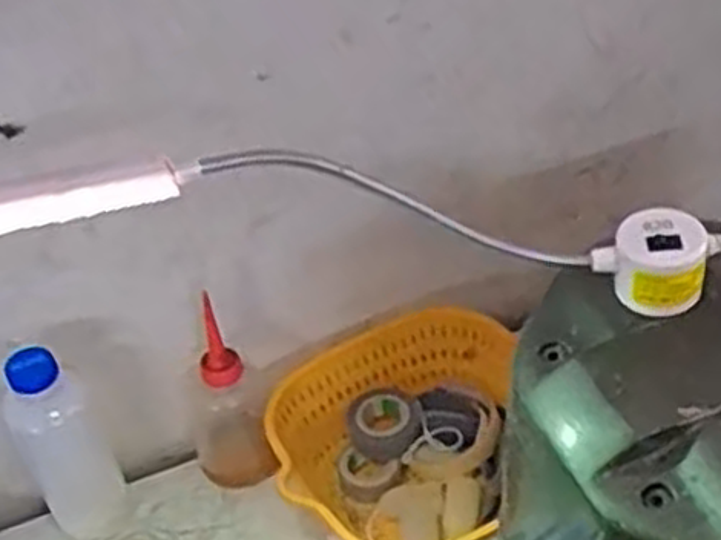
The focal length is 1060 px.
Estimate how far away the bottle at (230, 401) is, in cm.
81.1
